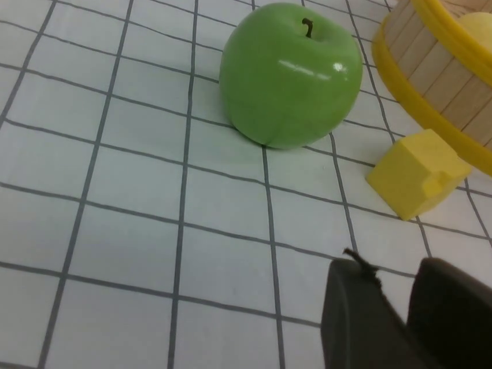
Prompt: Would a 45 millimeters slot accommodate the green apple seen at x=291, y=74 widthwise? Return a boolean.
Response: False

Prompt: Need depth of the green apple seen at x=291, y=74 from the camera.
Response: 0.264 meters from the camera.

